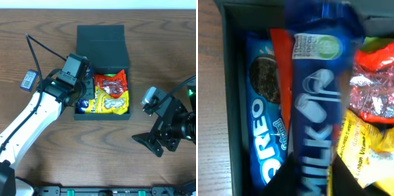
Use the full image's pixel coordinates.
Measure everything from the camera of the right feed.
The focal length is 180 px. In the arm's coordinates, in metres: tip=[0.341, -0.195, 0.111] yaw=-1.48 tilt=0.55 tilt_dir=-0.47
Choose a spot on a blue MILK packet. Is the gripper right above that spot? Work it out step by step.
Blue MILK packet: pixel (313, 98)
Where the gripper would land: (310, 161)
Gap right in the picture ~ -0.007 m
Gap up in the picture ~ 0.034 m
Picture right, in the arm's axes = (cos(yaw), sin(yaw)) = (cos(-1.48), sin(-1.48)) = (0.091, -0.996)
Picture up, in the arm's axes = (-sin(yaw), cos(yaw)) = (0.996, 0.091)
Move = gap right * picture right + gap up * picture up = -0.007 * (0.091, -0.996) + 0.034 * (0.996, 0.091) = (0.033, 0.010) m
Target = tip + move = (0.341, -0.195) + (0.033, 0.010) = (0.374, -0.185) m
Distance to move = sqrt(0.033**2 + 0.010**2) = 0.034 m
Lined up (within 0.02 m)? 0.034 >= 0.02, so no
